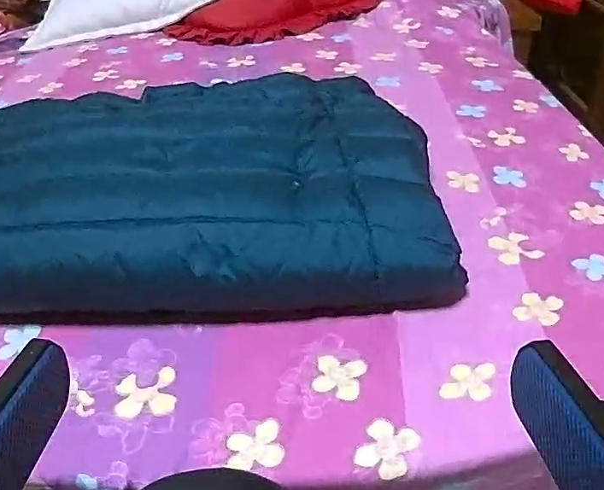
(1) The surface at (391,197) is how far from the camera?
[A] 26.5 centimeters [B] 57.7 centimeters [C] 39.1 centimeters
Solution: [C] 39.1 centimeters
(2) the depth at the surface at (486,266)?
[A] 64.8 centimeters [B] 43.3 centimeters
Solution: [B] 43.3 centimeters
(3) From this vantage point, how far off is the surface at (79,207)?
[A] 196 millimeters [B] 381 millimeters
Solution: [B] 381 millimeters
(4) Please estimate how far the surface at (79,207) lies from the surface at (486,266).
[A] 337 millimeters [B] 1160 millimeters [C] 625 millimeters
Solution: [A] 337 millimeters
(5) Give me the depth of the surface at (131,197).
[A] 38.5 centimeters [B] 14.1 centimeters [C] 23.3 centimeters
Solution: [A] 38.5 centimeters
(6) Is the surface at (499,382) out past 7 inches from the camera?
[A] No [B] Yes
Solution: [B] Yes
